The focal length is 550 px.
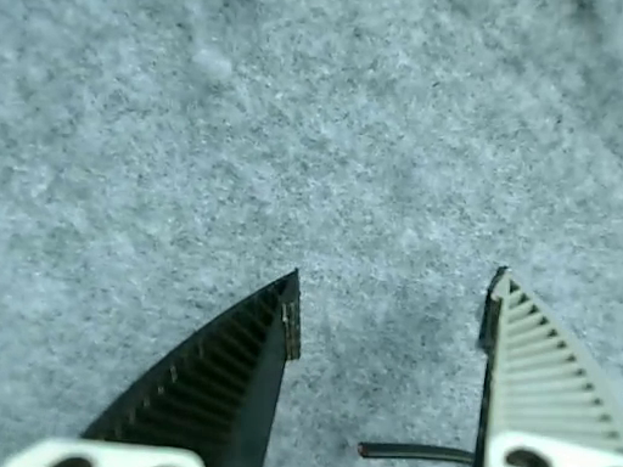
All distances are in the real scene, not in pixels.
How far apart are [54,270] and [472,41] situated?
0.370ft

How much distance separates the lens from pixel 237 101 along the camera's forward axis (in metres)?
0.124

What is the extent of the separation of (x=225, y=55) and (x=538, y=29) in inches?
2.78

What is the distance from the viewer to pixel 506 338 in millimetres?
103

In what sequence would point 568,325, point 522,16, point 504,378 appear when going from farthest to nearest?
point 568,325 → point 522,16 → point 504,378

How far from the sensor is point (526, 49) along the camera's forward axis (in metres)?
0.123

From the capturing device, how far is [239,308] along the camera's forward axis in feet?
0.378

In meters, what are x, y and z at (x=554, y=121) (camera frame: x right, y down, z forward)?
(0.058, -0.027, 0.128)

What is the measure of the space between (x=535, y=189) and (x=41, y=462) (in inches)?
4.54

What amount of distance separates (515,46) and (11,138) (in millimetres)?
116

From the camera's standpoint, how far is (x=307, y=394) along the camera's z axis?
15.0 cm

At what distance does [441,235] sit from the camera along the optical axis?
5.36 inches

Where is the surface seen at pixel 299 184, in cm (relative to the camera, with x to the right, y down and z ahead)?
(-0.3, -1.2, 13.1)

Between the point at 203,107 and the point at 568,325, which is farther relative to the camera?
the point at 568,325

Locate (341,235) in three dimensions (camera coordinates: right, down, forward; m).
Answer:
(0.007, 0.000, 0.135)

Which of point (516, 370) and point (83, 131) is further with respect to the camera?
point (83, 131)

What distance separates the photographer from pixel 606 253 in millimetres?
139

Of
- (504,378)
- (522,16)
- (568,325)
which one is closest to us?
(504,378)

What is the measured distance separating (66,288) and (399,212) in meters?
0.084

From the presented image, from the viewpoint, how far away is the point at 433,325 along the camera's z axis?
0.473ft

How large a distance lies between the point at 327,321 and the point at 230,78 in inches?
2.57

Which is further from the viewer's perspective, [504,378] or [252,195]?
[252,195]

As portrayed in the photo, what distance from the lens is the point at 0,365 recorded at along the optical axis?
144 millimetres
